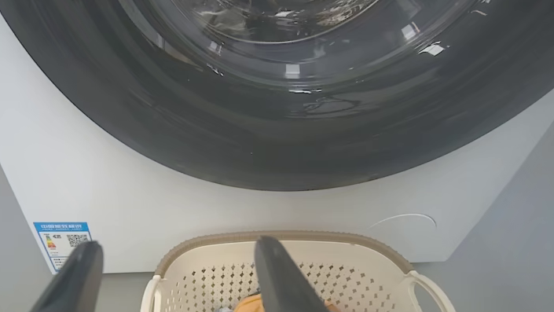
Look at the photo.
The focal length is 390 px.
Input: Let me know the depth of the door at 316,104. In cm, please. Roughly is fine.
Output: 35 centimeters
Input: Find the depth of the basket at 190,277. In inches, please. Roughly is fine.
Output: 17 inches
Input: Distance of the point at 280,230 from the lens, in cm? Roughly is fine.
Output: 45 centimeters
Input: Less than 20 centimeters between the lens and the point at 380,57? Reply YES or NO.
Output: NO
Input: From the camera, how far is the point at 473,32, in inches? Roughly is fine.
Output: 14 inches
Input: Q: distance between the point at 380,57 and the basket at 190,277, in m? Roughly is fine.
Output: 0.30 meters
